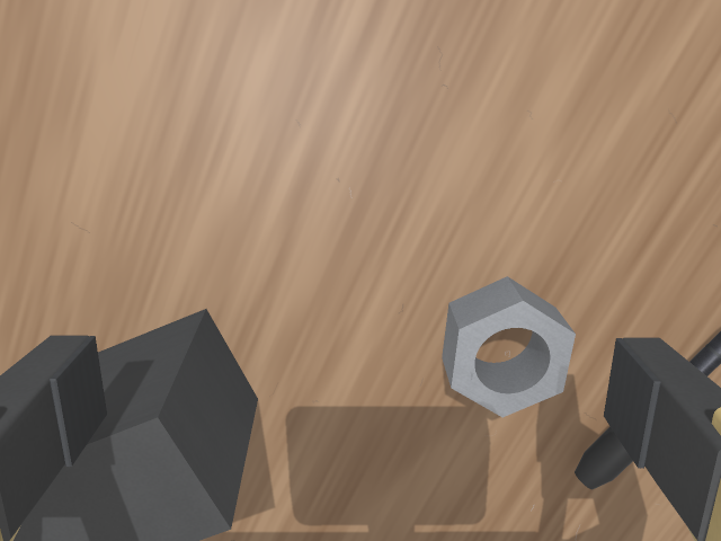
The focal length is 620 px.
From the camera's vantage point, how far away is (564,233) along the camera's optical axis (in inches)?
6.96

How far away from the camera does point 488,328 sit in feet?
0.55

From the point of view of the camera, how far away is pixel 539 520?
0.710 ft

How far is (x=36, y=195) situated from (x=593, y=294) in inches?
6.25

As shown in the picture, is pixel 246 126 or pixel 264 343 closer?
pixel 246 126

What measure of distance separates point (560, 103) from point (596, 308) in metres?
0.06

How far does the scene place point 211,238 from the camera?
0.17 meters

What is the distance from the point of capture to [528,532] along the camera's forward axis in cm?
21.8

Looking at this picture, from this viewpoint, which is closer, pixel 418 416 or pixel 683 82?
pixel 683 82

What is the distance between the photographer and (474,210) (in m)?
0.17

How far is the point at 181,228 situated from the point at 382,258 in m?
0.06

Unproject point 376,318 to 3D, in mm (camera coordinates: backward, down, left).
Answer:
(-185, 14, -5)

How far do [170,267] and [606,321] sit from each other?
0.424 ft

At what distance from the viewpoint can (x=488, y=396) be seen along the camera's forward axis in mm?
176

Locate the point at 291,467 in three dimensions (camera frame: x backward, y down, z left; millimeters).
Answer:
(-204, 64, 23)

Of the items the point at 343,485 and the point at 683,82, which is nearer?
the point at 683,82

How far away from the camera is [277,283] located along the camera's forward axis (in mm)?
179

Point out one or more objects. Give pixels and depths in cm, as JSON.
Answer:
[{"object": "block", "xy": [157, 444], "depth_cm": 13.5}, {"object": "nut", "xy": [515, 373], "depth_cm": 18.4}]
